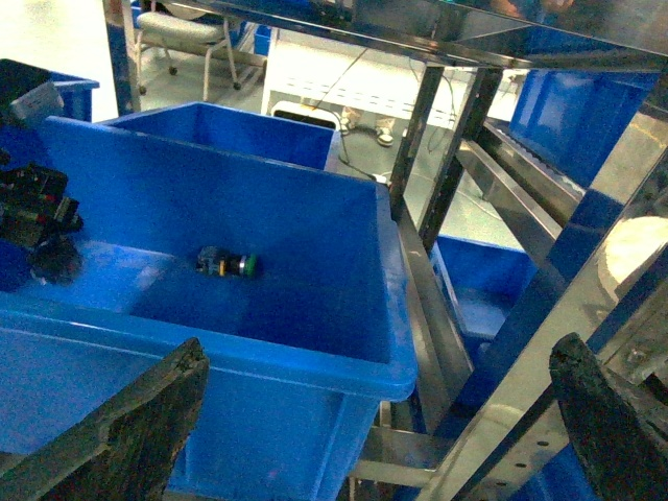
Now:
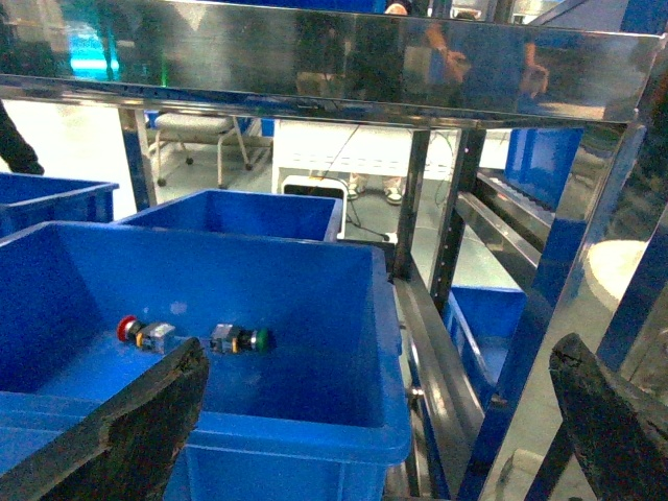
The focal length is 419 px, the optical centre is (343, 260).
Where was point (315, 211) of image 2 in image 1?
[312, 139]
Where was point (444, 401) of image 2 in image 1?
[425, 344]
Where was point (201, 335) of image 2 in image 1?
[188, 254]
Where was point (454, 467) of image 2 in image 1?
[431, 405]
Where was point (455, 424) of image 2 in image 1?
[435, 367]
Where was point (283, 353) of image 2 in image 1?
[271, 281]
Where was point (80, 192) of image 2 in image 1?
[57, 85]
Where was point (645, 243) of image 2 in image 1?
out of view
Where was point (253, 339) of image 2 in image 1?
[241, 264]
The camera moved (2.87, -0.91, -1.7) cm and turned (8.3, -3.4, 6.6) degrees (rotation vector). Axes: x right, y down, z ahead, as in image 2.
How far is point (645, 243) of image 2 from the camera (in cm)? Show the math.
Same point in image 1: out of view, so can't triangulate
Depth by eye ≈ 24.4 cm
